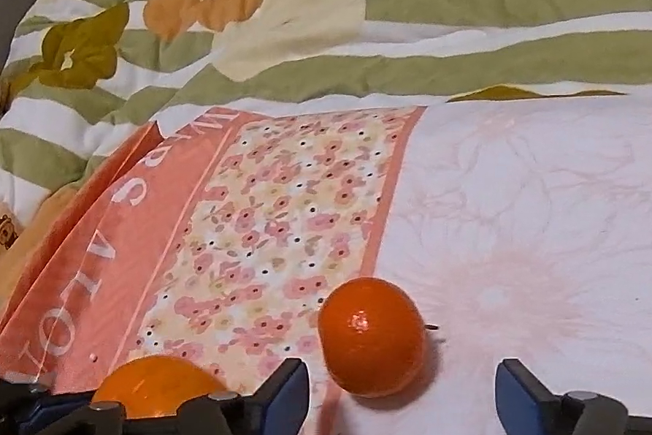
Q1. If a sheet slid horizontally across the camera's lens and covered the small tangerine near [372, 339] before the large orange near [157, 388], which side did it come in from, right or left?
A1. right

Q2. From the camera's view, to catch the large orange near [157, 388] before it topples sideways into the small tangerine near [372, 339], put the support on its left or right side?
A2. right

